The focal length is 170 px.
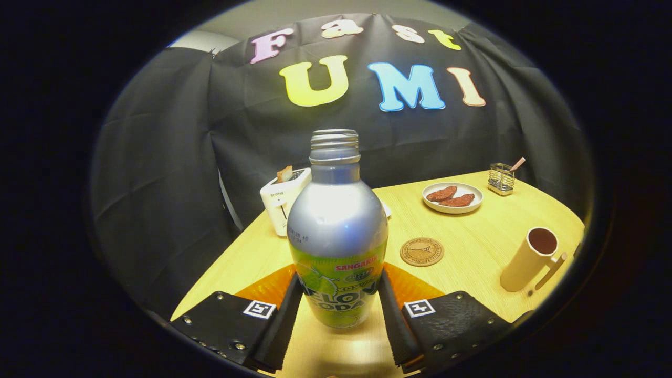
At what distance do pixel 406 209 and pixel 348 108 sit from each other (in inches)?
19.91

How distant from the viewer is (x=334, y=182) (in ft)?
0.30

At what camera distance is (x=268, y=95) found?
0.58m

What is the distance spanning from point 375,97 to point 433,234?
0.64 meters

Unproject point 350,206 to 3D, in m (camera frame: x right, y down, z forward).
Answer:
(0.005, 0.006, 0.088)

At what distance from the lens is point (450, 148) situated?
680mm

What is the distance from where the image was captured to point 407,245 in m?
0.33

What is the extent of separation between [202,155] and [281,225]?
0.62m

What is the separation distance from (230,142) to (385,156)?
0.72m

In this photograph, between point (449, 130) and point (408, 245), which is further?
point (449, 130)

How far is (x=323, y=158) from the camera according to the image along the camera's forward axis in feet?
0.29

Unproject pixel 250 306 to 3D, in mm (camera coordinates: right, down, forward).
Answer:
(-49, 69, 64)

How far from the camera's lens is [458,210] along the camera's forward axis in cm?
37.0

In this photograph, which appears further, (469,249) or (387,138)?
(387,138)

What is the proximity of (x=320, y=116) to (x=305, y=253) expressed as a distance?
68.8 cm

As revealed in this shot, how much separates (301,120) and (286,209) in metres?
0.47

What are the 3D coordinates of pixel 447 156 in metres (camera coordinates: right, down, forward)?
(0.511, -0.219, 0.696)

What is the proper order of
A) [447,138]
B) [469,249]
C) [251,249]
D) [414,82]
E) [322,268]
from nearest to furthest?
[322,268], [469,249], [251,249], [414,82], [447,138]

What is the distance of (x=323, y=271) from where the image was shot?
8.9cm

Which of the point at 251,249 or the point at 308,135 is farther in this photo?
the point at 308,135

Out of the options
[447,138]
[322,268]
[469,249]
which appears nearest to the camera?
[322,268]

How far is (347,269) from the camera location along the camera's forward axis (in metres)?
0.09

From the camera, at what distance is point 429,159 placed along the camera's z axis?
2.317 feet
